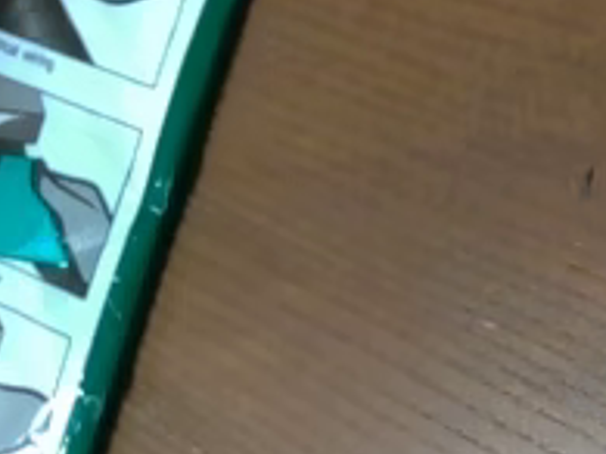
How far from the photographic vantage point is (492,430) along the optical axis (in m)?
0.182

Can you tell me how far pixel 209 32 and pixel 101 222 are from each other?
46 millimetres

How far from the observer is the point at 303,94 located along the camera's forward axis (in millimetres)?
214

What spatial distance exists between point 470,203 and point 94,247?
84 millimetres

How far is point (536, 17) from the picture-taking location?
0.610ft

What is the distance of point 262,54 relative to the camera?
0.725 ft

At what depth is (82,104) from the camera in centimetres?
23.0

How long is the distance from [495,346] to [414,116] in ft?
0.157

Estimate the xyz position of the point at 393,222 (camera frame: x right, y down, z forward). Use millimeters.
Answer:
(18, -1, 199)

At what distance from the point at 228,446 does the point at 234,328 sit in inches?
0.99

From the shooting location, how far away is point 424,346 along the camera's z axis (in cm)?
19.2

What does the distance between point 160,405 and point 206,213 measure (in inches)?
1.73

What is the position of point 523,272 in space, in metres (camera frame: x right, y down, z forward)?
(0.041, 0.008, 0.182)

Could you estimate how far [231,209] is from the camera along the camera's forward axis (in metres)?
0.222

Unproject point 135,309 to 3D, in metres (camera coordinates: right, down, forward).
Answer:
(-0.036, 0.019, 0.229)

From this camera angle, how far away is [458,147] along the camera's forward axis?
0.192 meters

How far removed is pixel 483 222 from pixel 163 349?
0.081m

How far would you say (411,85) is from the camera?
20.0 centimetres
